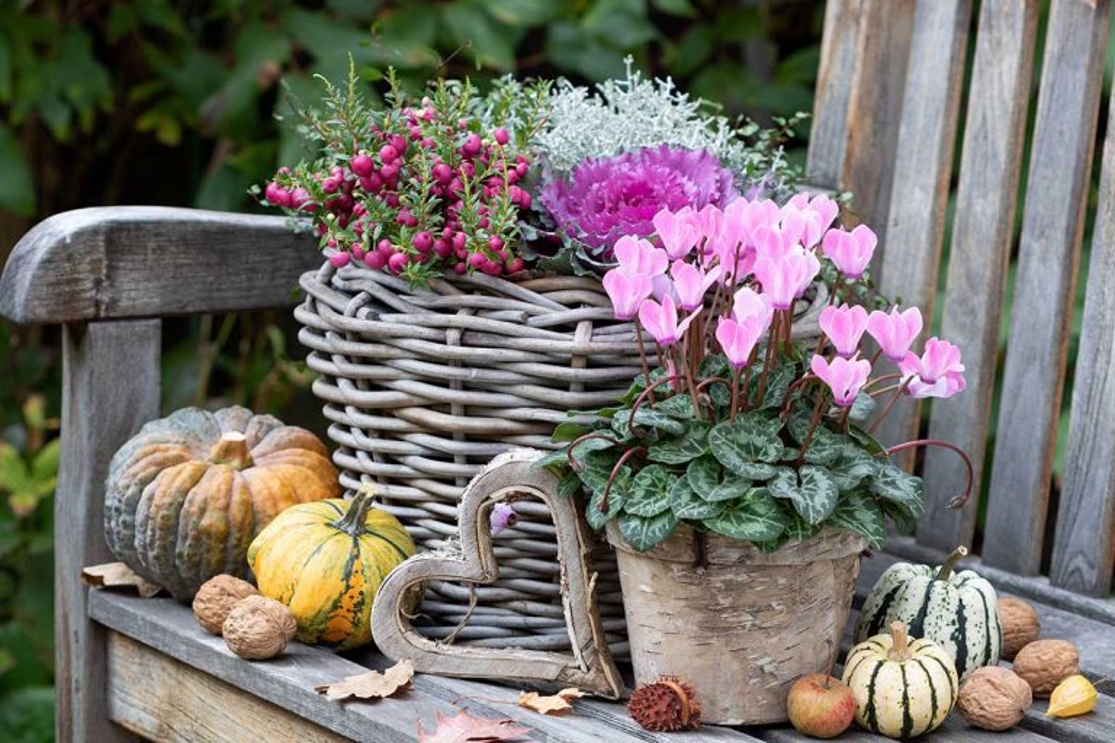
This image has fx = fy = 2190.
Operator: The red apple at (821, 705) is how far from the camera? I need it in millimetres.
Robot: Maybe 1184 millimetres.
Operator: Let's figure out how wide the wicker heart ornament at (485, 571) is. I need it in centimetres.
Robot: Just about 13.4 centimetres.
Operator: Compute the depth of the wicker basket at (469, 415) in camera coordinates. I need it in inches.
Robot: Close to 50.4 inches.
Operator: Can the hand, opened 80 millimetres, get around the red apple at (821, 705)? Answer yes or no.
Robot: Yes.
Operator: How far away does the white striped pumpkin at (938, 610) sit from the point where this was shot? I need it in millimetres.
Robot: Approximately 1265 millimetres.
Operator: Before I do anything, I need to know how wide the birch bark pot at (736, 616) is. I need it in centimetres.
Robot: That'd be about 12.1 centimetres.
